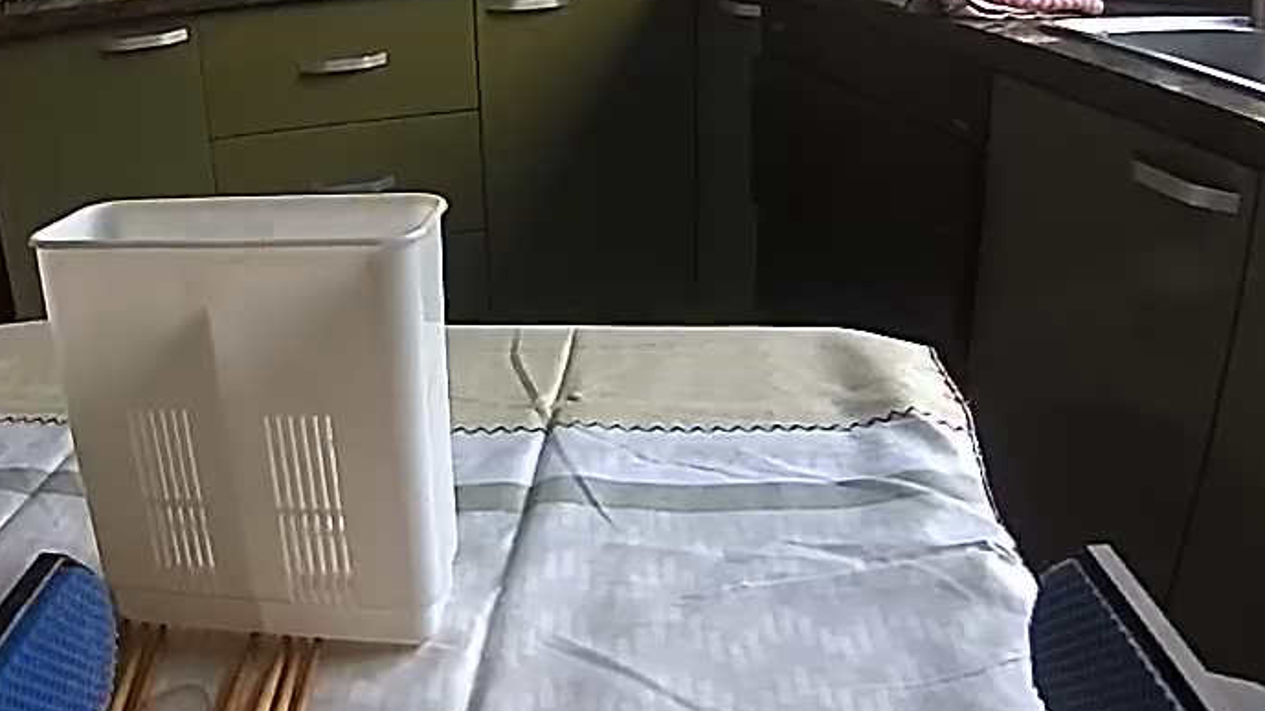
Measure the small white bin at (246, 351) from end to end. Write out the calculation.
Physical span ≈ 16.4 cm
Endpoints: (238, 198), (251, 629)
Span in pixels = √((251 − 238)² + (629 − 198)²) = 431 px
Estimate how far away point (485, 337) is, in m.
0.66
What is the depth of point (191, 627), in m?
0.41
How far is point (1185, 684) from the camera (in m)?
0.08
